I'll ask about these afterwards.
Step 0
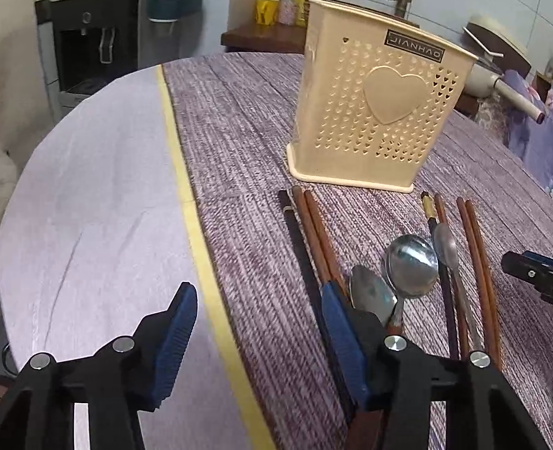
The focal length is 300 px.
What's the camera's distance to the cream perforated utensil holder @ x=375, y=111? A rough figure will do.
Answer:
The cream perforated utensil holder @ x=375, y=111 sits 215 mm from the camera.
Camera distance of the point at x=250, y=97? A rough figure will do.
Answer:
The camera is separated from the point at x=250, y=97 by 372 mm.
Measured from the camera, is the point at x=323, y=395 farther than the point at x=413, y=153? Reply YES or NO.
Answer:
NO
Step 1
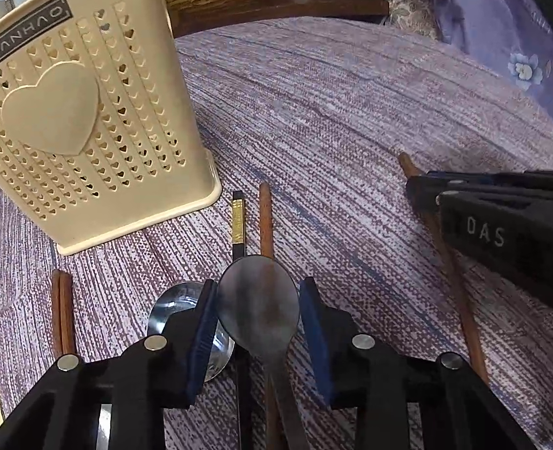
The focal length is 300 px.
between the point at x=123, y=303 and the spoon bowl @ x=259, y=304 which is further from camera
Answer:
Measured from the camera, the farther of the point at x=123, y=303 and the spoon bowl @ x=259, y=304 is the point at x=123, y=303.
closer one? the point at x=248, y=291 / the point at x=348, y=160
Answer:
Of the two, the point at x=248, y=291 and the point at x=348, y=160, the one nearest the camera is the point at x=248, y=291.
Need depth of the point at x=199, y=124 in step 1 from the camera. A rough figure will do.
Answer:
The distance between the camera and the point at x=199, y=124 in step 1 comes out to 248 mm.
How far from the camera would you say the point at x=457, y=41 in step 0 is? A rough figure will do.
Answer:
The image puts the point at x=457, y=41 in step 0 at a depth of 890 mm.
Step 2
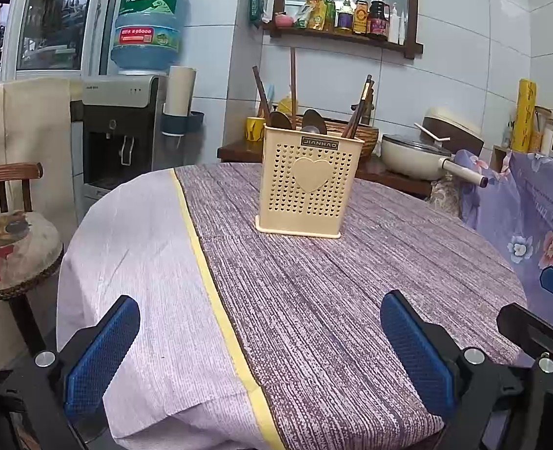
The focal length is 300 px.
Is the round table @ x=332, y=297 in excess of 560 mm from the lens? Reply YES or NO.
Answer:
NO
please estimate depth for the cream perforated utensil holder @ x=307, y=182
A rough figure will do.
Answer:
The cream perforated utensil holder @ x=307, y=182 lies at roughly 412 mm from the camera.
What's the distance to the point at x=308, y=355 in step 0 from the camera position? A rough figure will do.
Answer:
The camera sees the point at x=308, y=355 in step 0 at a depth of 157 mm.
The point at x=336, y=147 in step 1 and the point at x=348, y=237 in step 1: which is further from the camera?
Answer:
Comparing how far the point at x=336, y=147 in step 1 and the point at x=348, y=237 in step 1 are from the camera, the farther is the point at x=336, y=147 in step 1.
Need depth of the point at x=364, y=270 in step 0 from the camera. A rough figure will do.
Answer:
The z-distance from the camera to the point at x=364, y=270 in step 0 is 186 mm.
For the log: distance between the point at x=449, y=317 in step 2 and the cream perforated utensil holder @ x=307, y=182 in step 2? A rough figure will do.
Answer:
The real-world distance between the point at x=449, y=317 in step 2 and the cream perforated utensil holder @ x=307, y=182 in step 2 is approximately 258 mm.
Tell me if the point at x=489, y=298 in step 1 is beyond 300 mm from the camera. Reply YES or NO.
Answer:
NO
